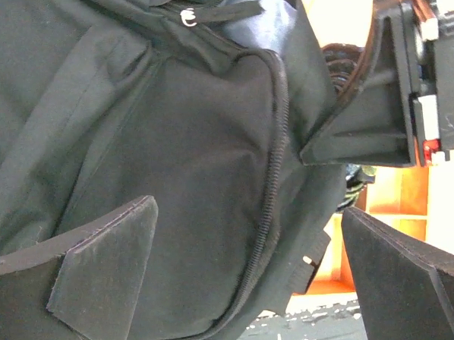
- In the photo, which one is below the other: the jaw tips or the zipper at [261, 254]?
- the zipper at [261, 254]
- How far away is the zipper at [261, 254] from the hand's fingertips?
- approximately 91 mm
